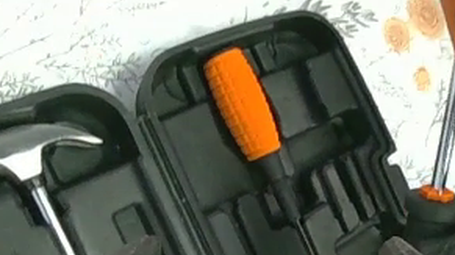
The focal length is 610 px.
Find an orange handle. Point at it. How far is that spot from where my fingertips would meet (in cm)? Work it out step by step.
Where the fingertips would meet: at (266, 250), depth ≈ 14.9 cm
Orange handle: at (235, 86), depth ≈ 33.7 cm
Ahead = object depth - fingertip depth = 33.7 - 14.9 = 18.8 cm
Right of the fingertips ≈ -2.2 cm
Down from the fingertips ≈ -6.7 cm
Total distance = √(ahead² + right² + down²) = √(18.8² + (-2.2)² + (-6.7)²) = 20.1 cm
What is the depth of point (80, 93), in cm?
28.6
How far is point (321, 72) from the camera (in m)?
0.38
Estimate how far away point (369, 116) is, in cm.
38.8
